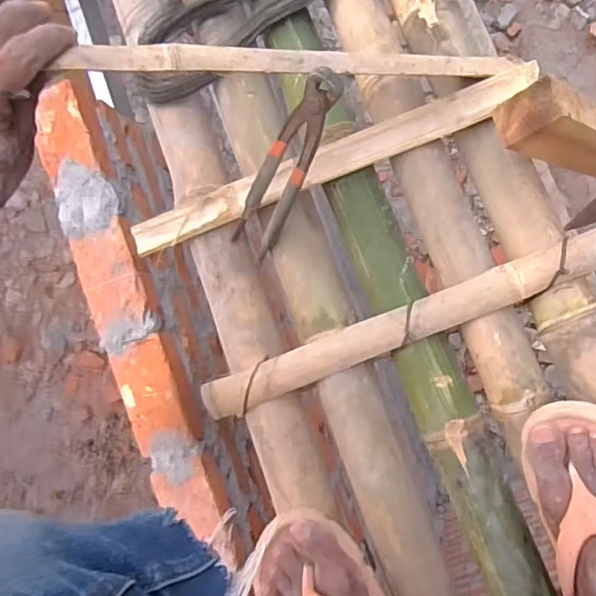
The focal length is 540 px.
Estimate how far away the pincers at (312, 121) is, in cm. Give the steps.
Edge pixels: (341, 76), (257, 259)
Physical size ≈ 19.1 cm
Size in the image = √((341 - 257)² + (259 - 76)²) = 201 px
Distance from the camera = focal length × physical size / size in the image = 540 × 19.1 / 201 = 51.3 cm
